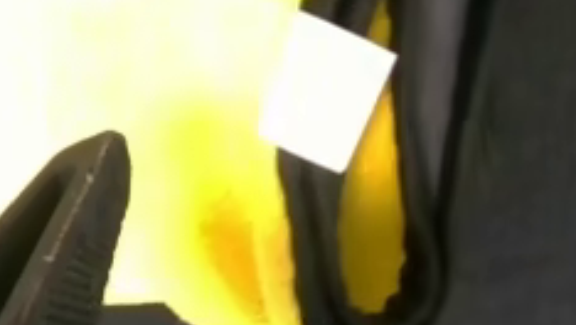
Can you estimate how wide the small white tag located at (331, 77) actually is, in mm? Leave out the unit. 26
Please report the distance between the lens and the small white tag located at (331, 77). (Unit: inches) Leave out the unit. 7.7
